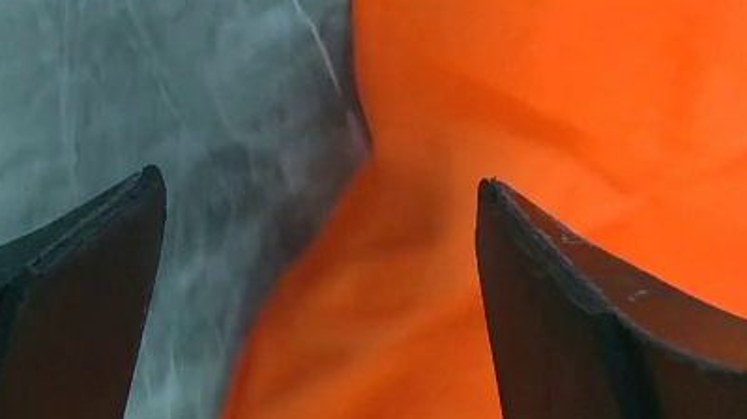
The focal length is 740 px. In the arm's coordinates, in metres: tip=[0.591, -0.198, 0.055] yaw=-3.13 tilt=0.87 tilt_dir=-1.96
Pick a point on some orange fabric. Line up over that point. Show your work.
Orange fabric: at (577, 34)
Going straight down, the gripper lands at: (265, 164)
Gap right in the image ≈ 0.088 m
Gap up in the image ≈ 0.033 m
Image right, in the arm's axes = (cos(yaw), sin(yaw)) = (cos(-3.13), sin(-3.13)) = (-1.000, -0.012)
Image up, in the arm's axes = (-sin(yaw), cos(yaw)) = (0.012, -1.000)
Move = gap right * image right + gap up * image up = 0.088 * (-1.000, -0.012) + 0.033 * (0.012, -1.000) = (-0.088, -0.034) m
New position = tip + move = (0.591, -0.198) + (-0.088, -0.034) = (0.503, -0.232) m
Length of the move = sqrt((-0.088)^2 + (-0.034)^2) = 0.094 m
Lined up already (within 0.02 m)? 0.094 >= 0.02, so no
